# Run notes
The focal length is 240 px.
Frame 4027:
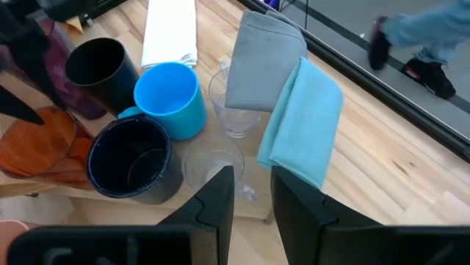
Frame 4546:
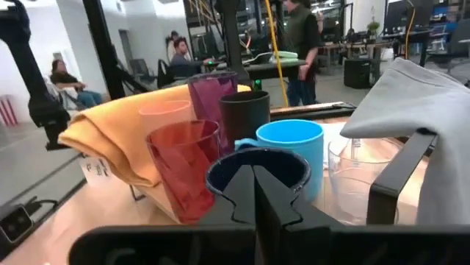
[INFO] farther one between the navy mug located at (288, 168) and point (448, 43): point (448, 43)
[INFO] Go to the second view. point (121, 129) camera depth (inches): 14.8
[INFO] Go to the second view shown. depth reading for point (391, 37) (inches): 167.7
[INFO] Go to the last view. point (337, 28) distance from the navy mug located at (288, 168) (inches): 226.8
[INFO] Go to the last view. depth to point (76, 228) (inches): 14.8
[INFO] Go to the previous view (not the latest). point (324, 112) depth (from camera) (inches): 9.5
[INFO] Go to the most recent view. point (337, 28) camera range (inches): 198.0
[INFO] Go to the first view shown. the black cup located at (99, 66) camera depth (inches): 12.8
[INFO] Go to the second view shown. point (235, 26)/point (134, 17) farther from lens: point (134, 17)
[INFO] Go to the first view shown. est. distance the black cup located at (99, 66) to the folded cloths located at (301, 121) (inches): 11.0
